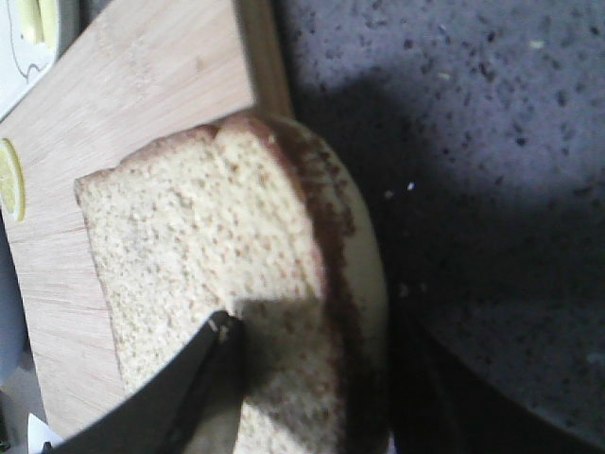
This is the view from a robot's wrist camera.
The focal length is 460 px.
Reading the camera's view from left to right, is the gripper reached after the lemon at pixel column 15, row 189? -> yes
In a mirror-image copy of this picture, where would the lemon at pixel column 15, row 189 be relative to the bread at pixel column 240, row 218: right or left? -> right
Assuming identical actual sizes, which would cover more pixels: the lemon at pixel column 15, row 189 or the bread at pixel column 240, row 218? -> the bread
